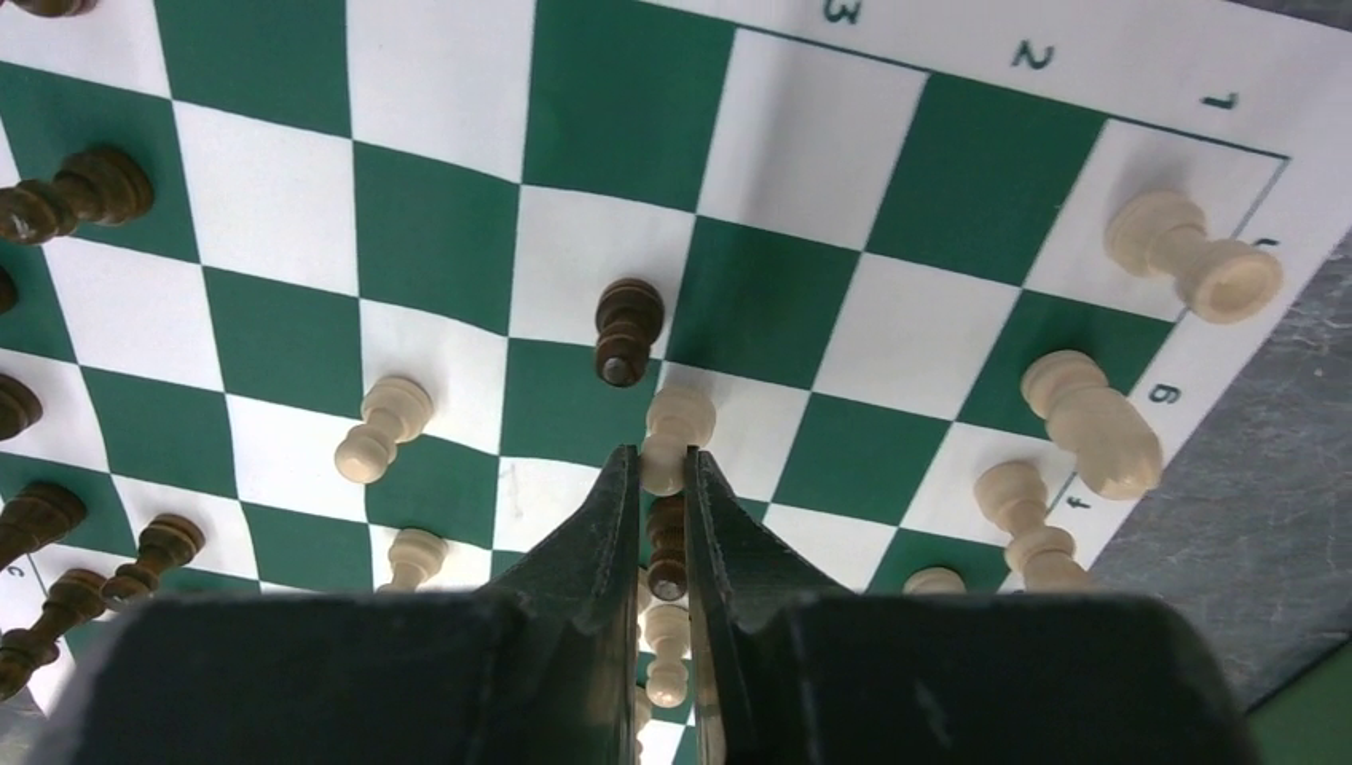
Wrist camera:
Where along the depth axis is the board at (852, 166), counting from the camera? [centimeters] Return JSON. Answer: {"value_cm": 13.9}
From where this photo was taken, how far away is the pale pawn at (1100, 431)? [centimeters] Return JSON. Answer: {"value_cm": 13.8}
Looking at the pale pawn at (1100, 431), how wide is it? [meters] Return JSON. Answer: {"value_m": 0.016}
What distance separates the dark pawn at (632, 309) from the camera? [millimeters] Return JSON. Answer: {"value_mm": 149}
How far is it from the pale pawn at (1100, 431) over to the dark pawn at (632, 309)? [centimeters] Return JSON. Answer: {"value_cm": 9.9}
